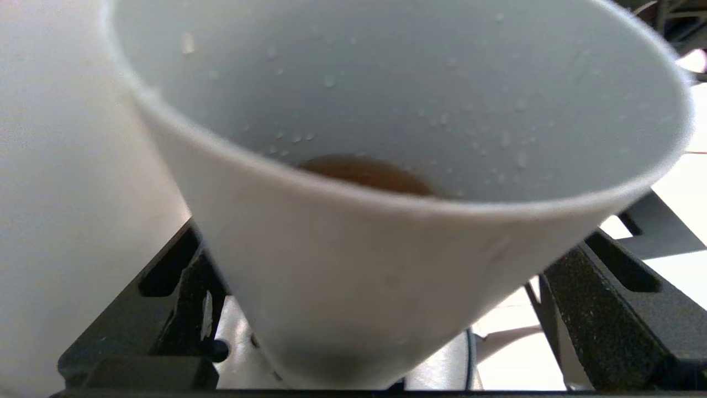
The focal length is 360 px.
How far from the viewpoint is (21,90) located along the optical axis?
0.29m

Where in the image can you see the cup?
(387, 249)

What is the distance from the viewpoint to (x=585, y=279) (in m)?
0.08

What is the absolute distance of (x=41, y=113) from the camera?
0.890 ft

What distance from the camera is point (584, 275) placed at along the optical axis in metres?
0.08

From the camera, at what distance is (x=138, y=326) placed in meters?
0.07

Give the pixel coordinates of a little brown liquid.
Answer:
[364, 172]

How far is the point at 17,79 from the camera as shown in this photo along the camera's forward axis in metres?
0.30
